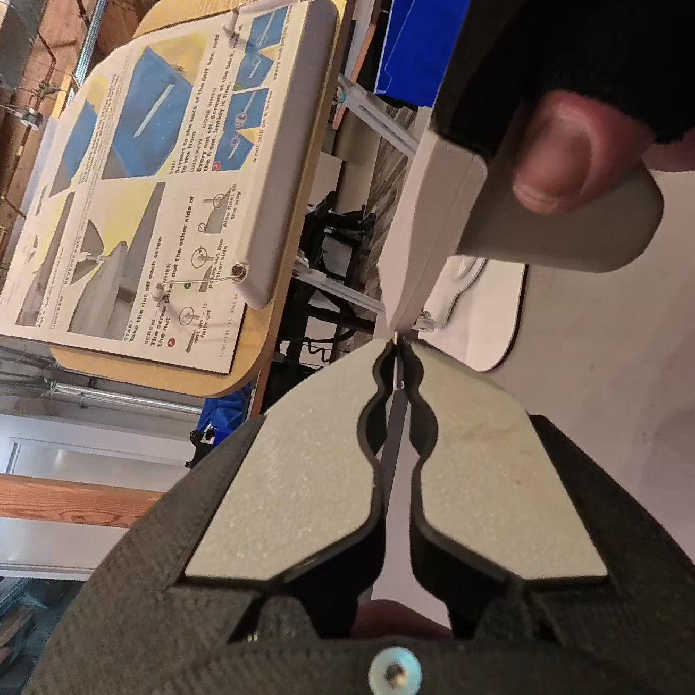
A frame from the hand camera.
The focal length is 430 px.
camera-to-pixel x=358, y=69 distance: 234 cm
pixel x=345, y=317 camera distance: 212 cm
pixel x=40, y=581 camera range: 442 cm
